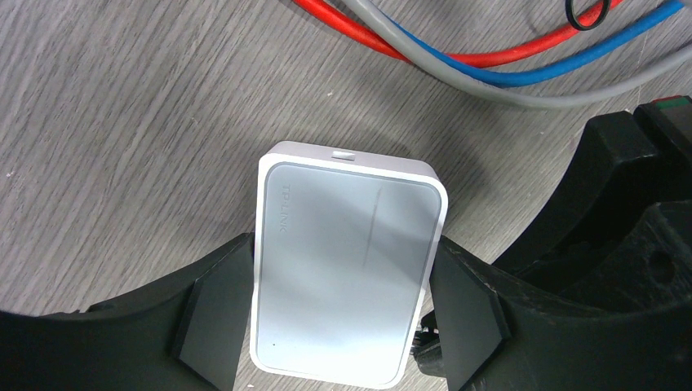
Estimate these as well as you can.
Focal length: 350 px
Query: How much distance separates the camera from the spot at pixel column 169, row 93? Answer in metres.
Result: 0.13 m
Query: Work out how far the spot at pixel column 161, row 305 is from the camera's viewpoint. Answer in metres.
Result: 0.07 m
Query: Answer this for the image: the spot at pixel column 241, row 240 closer to the camera than the spot at pixel column 389, row 115? (Y/N)
Result: Y
